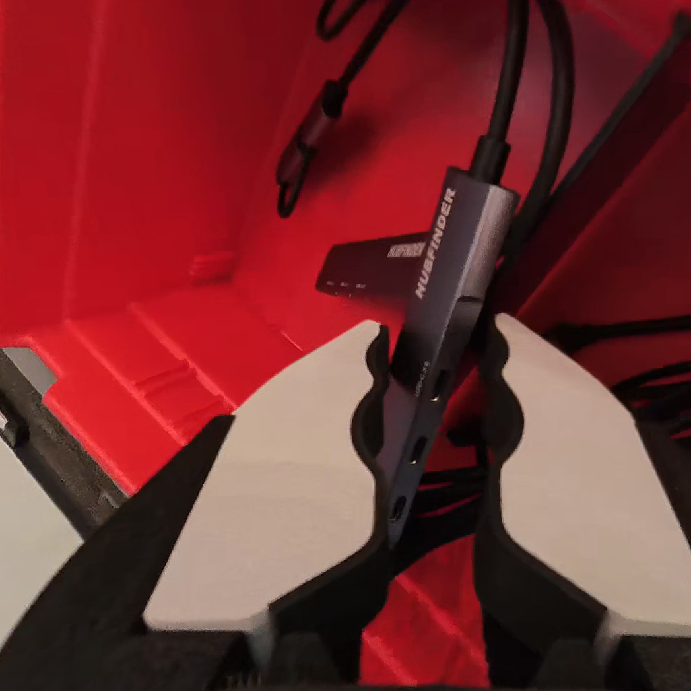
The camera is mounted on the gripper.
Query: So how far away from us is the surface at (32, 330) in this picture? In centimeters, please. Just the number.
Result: 23.7
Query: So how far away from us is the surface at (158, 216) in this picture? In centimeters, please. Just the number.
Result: 23.5
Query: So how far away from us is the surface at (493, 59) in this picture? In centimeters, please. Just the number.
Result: 17.4
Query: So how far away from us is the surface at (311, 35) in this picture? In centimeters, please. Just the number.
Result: 21.6
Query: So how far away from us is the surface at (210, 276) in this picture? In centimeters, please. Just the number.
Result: 28.0
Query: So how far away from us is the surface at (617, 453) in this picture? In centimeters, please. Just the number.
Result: 8.0
